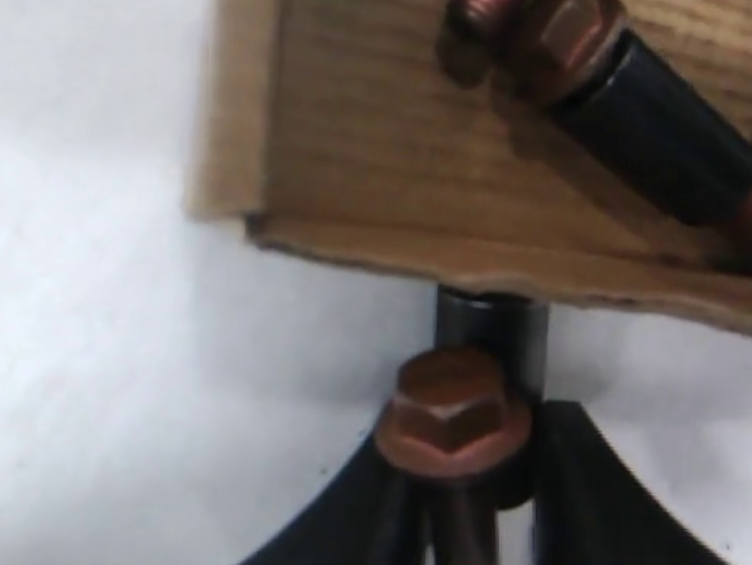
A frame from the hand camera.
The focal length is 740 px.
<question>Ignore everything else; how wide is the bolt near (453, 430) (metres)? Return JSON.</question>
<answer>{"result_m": 0.018}</answer>
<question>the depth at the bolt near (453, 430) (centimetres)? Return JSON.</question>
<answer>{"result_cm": 9.3}</answer>
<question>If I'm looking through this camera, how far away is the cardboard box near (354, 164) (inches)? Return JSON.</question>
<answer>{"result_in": 4.4}</answer>
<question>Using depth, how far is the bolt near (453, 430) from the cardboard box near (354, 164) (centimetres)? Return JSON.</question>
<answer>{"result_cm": 4.2}</answer>
